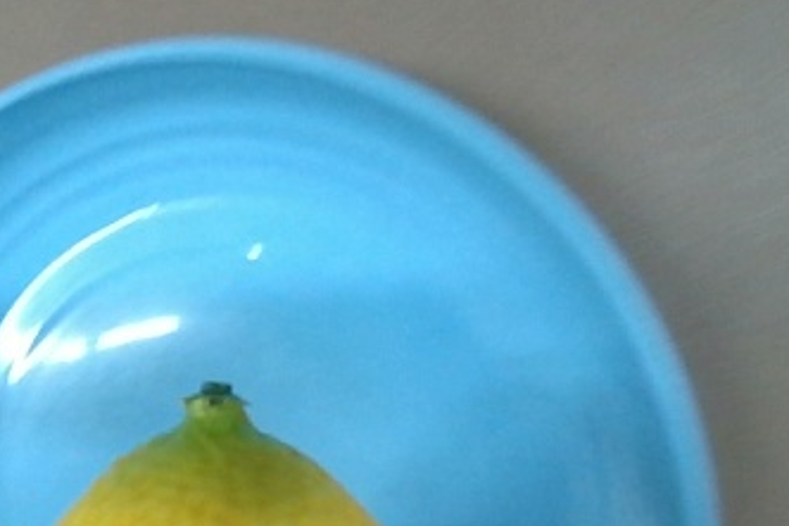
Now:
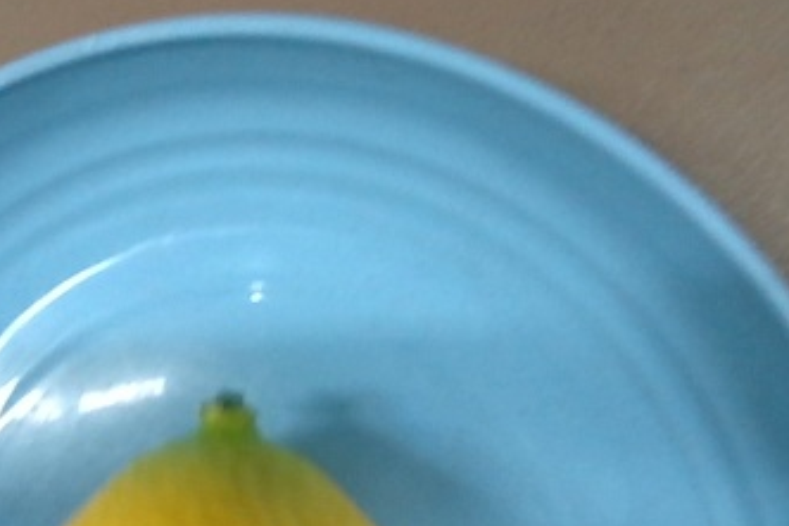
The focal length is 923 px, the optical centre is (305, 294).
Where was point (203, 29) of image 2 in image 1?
[170, 52]
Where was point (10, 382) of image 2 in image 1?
[36, 328]
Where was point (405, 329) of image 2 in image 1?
[339, 274]
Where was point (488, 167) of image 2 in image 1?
[395, 147]
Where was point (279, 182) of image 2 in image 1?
[237, 163]
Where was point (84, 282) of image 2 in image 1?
[90, 247]
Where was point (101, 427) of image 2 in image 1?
[109, 360]
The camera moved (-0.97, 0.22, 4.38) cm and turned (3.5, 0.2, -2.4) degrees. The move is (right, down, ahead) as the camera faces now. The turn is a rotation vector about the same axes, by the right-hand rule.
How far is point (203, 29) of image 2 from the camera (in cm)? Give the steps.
In image 1: (170, 52)
Lens distortion: small
Without the rotation = (170, 52) rotated by (-3.5, -0.2, 2.4) degrees = (178, 106)
Disparity in y = 106 − 29 = 77 px
Pixels from centre = 106 − 294 = -188 px
Depth = (focal length × move down − pixels from centre × move ahead) ÷ disparity = (923 × 0.22 − (-188) × 4.38) ÷ 77 = (203.06 − (-823.44)) ÷ 77 = 1026.5 ÷ 77 = 13.3 cm
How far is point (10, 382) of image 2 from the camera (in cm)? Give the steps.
In image 1: (36, 328)
Lens distortion: small
Without the rotation = (36, 328) rotated by (-3.5, -0.2, 2.4) degrees = (29, 373)
Disparity in x = 29 − 10 = 19 px
Pixels from centre = 29 − 305 = -276 px
Depth = (focal length × move right − pixels from centre × move ahead) ÷ disparity = (923 × (-0.97) − (-276) × 4.38) ÷ 19 = (-895.31 − (-1208.88)) ÷ 19 = 313.57 ÷ 19 = 16.5 cm
